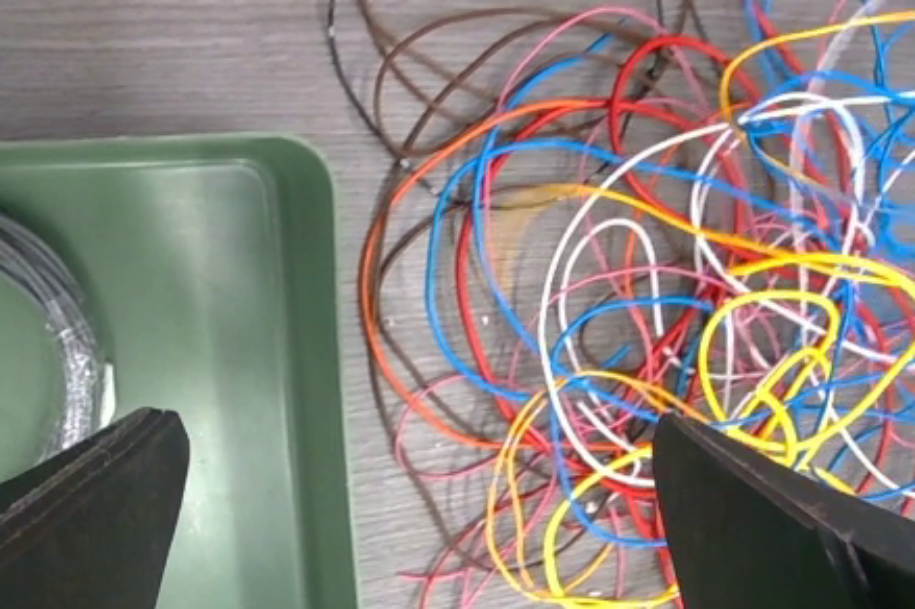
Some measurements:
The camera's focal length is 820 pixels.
TCP lateral offset to the green tray at pixel (207,349): Left: 2.6 inches
camera range to the green tray at pixel (207,349): 9.9 inches
